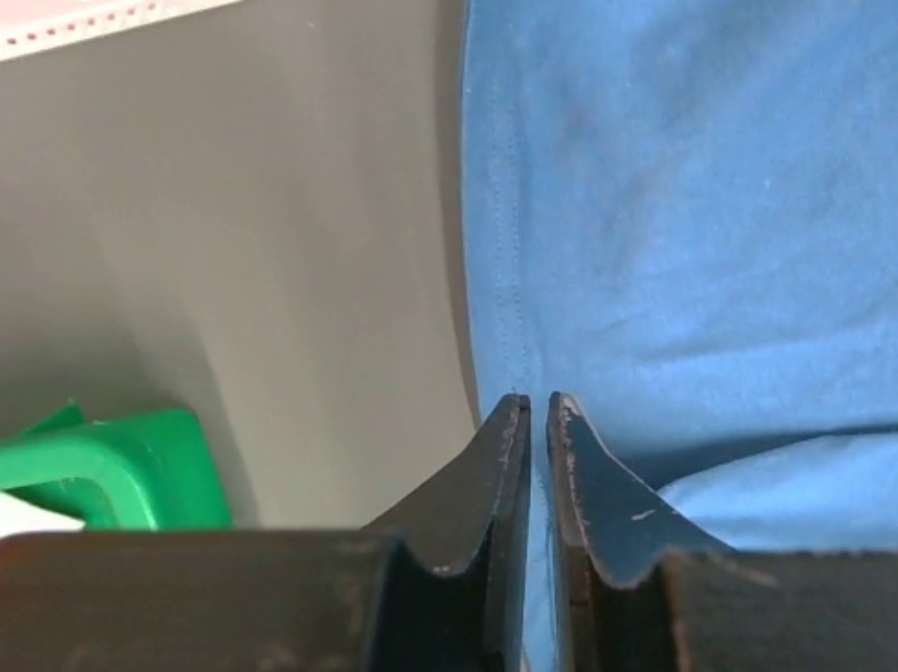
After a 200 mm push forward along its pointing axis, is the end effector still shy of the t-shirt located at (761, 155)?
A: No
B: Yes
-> A
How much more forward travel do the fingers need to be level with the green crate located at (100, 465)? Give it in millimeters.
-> 12 mm
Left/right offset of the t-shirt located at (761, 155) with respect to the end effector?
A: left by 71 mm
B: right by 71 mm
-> B
